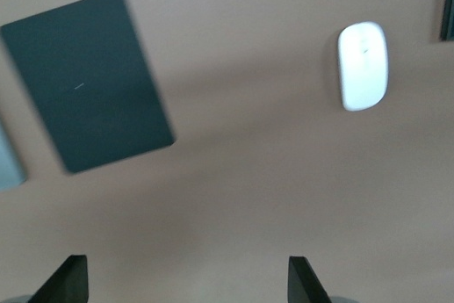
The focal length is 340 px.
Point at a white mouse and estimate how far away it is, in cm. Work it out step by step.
Pixel: (362, 43)
Opposite edges: (361, 23), (365, 108)
Span in pixels = √((365 − 361)² + (108 − 23)²) = 85 px
Actual span ≈ 11.3 cm
Depth = focal length × actual span / span in pixels = 340 × 11.3 / 85 = 45.2 cm
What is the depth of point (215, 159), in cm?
48.9
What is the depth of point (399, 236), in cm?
56.1
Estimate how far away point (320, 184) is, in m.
0.52
